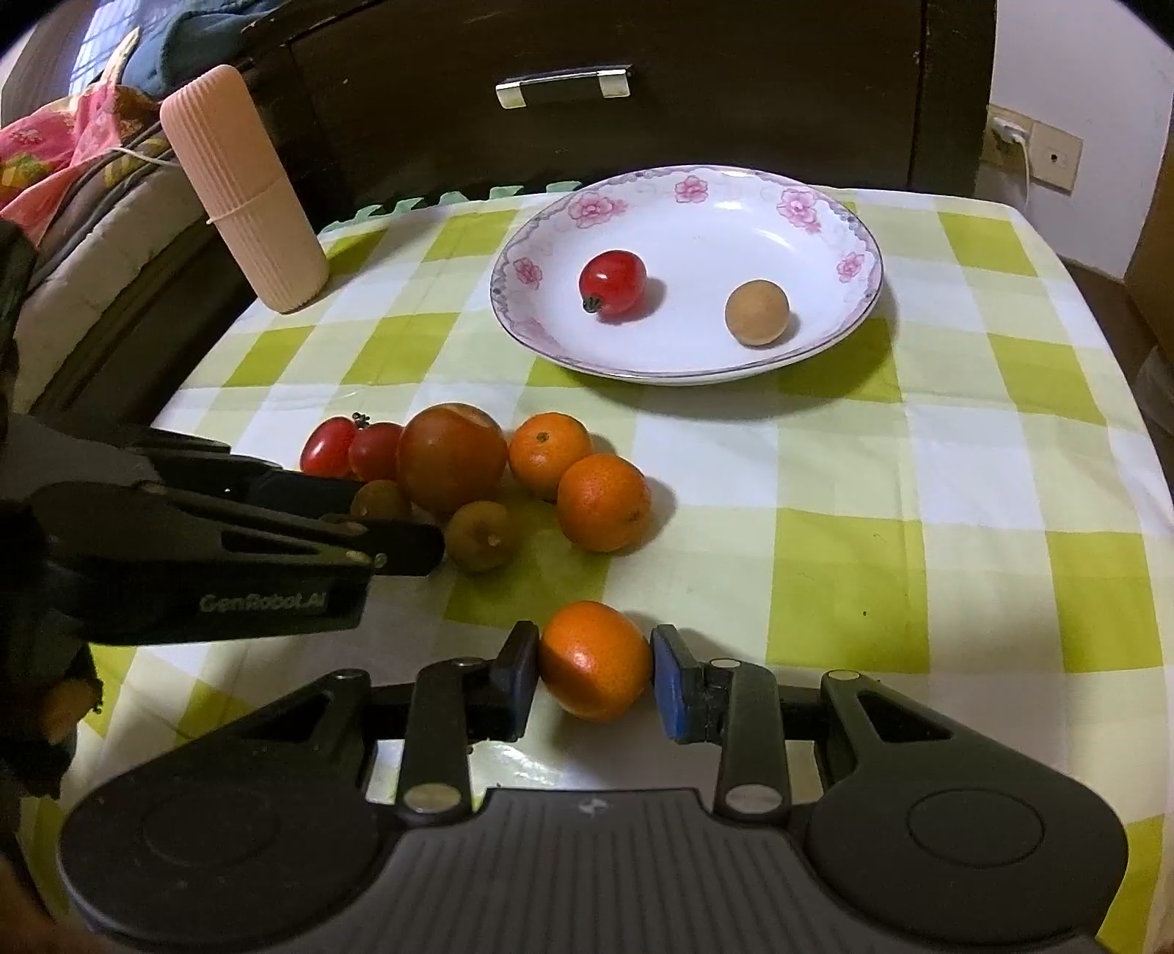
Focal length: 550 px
Pushing the tomato at (x=613, y=279) to the small orange at (x=593, y=654) moves it, in depth from the camera, closer
the small orange at (x=593, y=654) is the destination; in depth from the camera, the small tan-brown round fruit at (x=756, y=306) goes closer
Going from the small tan-brown round fruit at (x=756, y=306) to the white flowered plate at (x=706, y=230) in camera left/right, up/down and forward/back terms: 0.4 cm left, 7.2 cm up and 6.5 cm forward.
